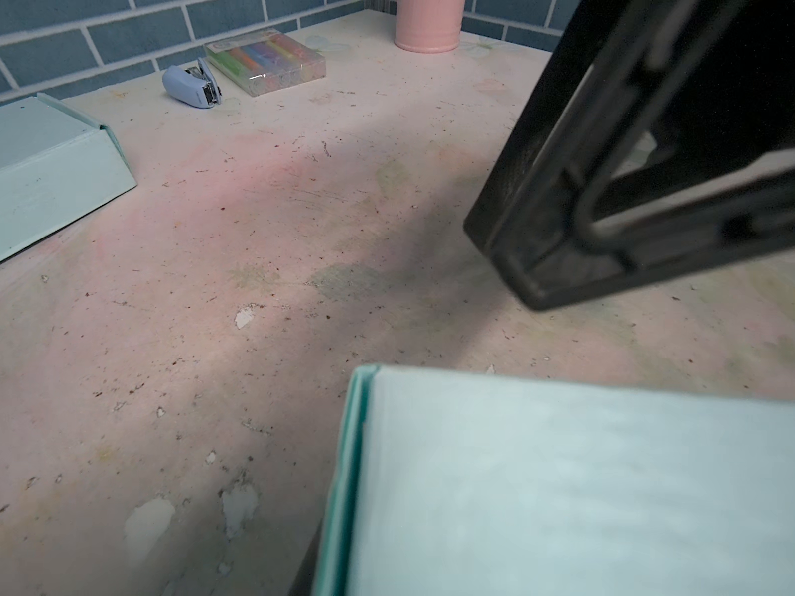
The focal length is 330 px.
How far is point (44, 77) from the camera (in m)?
0.390
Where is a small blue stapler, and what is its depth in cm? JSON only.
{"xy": [191, 85], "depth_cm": 34.8}
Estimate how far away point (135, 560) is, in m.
0.127
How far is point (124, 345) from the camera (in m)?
0.184
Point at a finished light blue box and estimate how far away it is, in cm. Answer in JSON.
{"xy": [15, 171], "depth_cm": 21.6}
